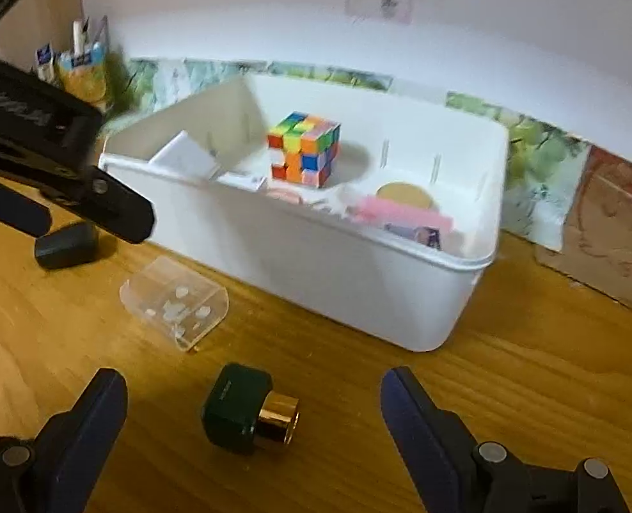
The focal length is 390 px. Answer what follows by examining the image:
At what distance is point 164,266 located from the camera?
0.990 feet

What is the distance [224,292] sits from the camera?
28.4cm

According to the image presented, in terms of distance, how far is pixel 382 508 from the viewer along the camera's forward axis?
6.79 inches

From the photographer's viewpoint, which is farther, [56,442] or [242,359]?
[242,359]

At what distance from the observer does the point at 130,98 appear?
60.8 cm

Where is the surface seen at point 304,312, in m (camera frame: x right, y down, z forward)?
(-0.008, 0.039, 0.275)

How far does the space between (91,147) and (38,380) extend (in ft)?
0.697

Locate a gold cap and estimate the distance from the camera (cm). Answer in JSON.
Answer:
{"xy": [279, 419], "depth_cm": 17.7}

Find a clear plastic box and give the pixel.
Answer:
(176, 304)

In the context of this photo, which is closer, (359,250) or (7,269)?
(359,250)

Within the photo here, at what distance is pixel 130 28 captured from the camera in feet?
1.681

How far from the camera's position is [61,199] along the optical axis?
10.8cm

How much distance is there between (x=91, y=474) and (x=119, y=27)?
68.4 centimetres

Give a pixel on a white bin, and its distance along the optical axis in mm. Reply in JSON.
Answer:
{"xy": [332, 269], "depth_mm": 234}

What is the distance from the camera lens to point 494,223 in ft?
0.714

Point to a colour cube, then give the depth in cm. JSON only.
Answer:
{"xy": [304, 149], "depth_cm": 37.1}

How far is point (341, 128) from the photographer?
43.3 cm

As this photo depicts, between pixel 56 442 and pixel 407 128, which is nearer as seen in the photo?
pixel 56 442

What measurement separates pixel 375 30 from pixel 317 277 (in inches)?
11.10

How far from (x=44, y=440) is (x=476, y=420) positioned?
0.736 ft

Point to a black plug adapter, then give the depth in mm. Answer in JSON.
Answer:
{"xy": [67, 245], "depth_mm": 289}

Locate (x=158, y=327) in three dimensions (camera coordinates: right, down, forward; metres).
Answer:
(-0.108, 0.050, 0.255)
